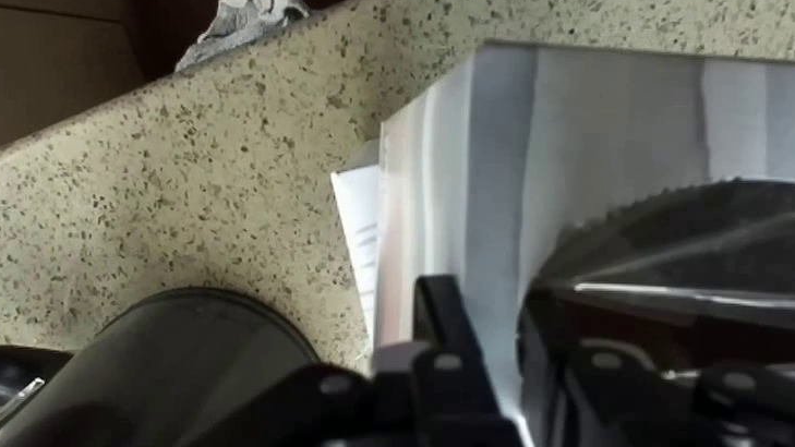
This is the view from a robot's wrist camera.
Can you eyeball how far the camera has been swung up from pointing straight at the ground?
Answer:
11°
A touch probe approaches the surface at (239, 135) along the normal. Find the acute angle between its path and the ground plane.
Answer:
90°
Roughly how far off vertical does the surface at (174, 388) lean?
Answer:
10°
